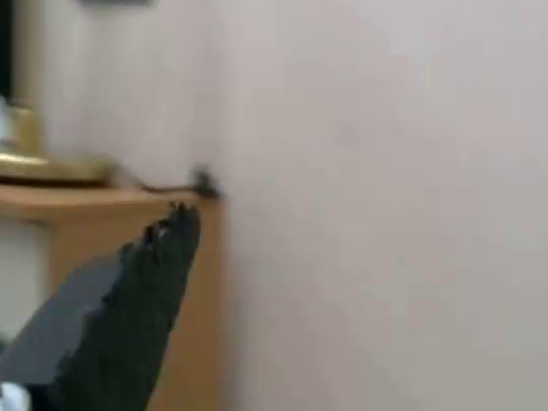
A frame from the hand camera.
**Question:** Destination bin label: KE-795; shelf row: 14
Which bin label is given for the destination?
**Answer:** The destination bin label is KE-795.

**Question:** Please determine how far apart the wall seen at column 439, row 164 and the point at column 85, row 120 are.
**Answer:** 28 in

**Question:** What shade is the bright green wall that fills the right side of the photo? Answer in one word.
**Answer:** Off-white

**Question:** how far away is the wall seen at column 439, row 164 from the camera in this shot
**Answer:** 30 in

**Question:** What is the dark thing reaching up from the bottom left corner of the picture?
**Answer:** Probably a dark gripper finger

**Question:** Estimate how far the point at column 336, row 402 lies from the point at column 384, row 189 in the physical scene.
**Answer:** 11 in

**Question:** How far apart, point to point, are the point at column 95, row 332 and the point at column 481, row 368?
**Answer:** 30 in

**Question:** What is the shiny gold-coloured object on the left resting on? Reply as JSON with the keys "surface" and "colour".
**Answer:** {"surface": "top of a wooden-looking piece of furniture", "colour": "light brown"}

